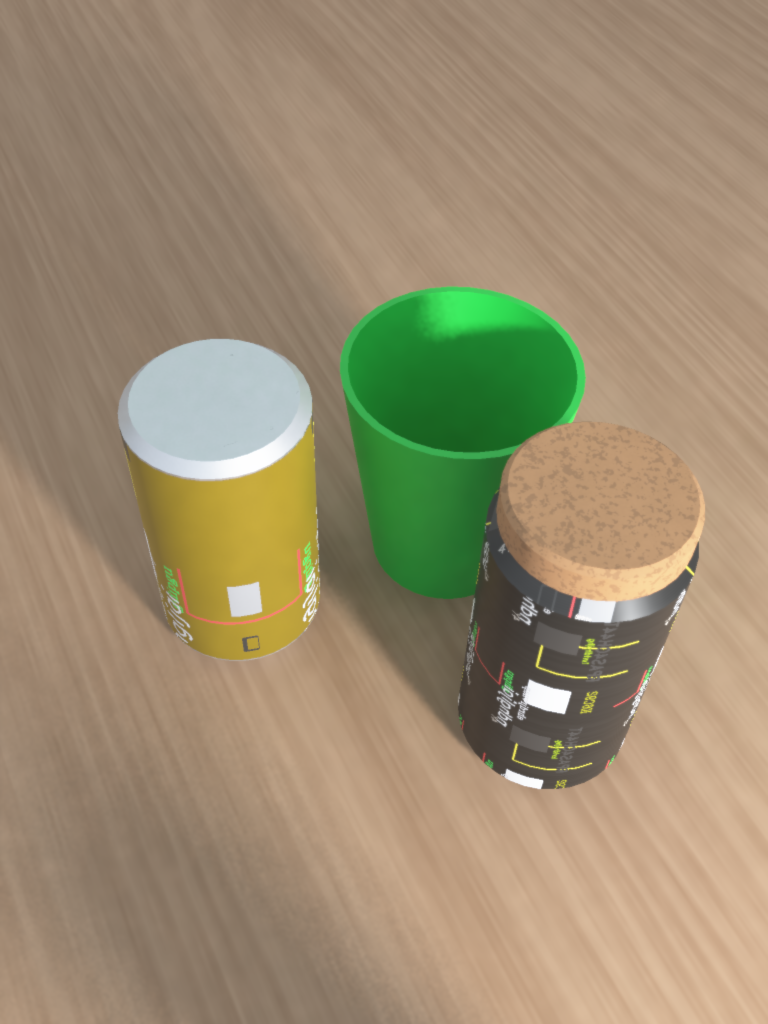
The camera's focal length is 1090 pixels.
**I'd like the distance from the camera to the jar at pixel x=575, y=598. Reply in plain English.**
Maybe 12.6 inches.

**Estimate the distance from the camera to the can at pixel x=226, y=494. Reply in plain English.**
The depth is 14.2 inches.

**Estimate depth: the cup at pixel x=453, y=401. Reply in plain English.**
Approximately 18.5 inches.

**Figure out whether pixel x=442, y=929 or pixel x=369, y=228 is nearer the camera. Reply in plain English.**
Pixel x=442, y=929 is nearer the lens.

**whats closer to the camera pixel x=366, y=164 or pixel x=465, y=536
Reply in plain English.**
That's pixel x=465, y=536.

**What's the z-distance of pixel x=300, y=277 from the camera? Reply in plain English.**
I'd say 23.5 inches.

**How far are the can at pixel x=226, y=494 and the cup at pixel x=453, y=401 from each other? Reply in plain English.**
They're about 5.6 inches apart.

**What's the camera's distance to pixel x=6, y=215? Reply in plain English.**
Close to 24.7 inches.

